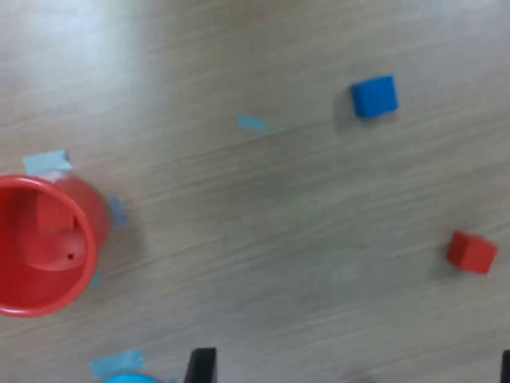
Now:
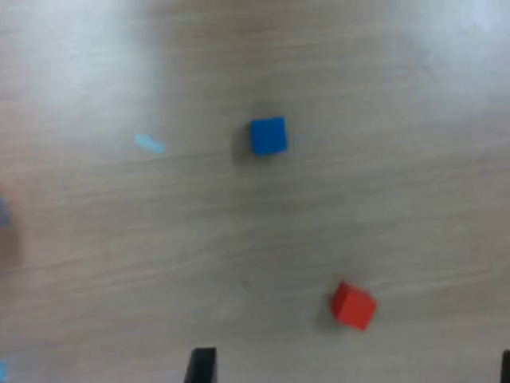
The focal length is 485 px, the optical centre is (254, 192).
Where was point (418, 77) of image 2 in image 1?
out of view
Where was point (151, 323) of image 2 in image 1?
[274, 296]
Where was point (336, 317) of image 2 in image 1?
[458, 266]
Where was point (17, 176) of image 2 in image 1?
[128, 174]
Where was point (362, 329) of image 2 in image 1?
[485, 273]
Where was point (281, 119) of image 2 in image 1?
[389, 78]
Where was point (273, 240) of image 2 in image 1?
[384, 201]
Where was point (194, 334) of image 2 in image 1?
[316, 301]
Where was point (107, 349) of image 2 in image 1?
[236, 324]
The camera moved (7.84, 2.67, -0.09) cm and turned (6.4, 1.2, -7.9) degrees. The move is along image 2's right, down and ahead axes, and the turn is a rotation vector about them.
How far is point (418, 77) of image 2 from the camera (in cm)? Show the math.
In image 1: out of view, so can't triangulate
Depth by eye ~ 39.4 cm
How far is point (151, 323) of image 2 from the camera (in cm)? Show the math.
In image 1: (274, 296)
Lens distortion: small
With the camera's turn undone = (274, 296) rotated by (-6.4, -1.2, 7.9) degrees = (246, 355)
Parallax in x = 246 - 151 = 95 px
Pixels from centre = 246 - 254 = -8 px
Depth = (focal length * move right - pixels from centre * move ahead) / parallax = (485 * 7.84 - (-8) * (-0.09)) / 95 = (3802.4 - 0.72) / 95 = 3801.68 / 95 = 40.0 cm
